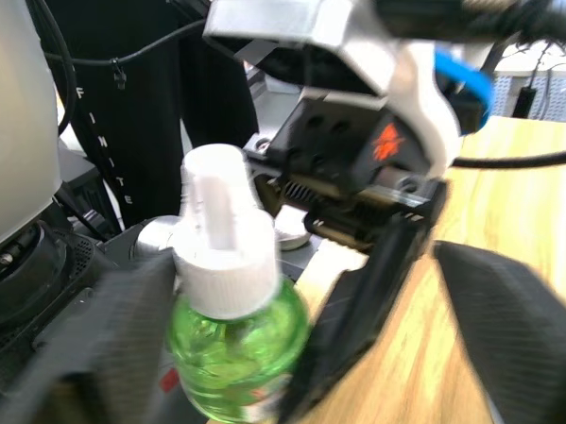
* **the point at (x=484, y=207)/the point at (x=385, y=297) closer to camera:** The point at (x=385, y=297).
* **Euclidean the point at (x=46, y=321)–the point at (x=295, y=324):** 21.2 centimeters.
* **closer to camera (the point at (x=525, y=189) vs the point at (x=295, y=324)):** The point at (x=295, y=324).
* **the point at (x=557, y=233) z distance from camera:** 32.9 centimeters.
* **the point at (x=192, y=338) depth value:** 10.0 centimeters.
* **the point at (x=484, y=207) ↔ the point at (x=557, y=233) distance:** 6.4 centimeters.
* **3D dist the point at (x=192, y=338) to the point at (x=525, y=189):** 39.5 centimeters.
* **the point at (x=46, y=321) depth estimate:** 23.9 centimeters.
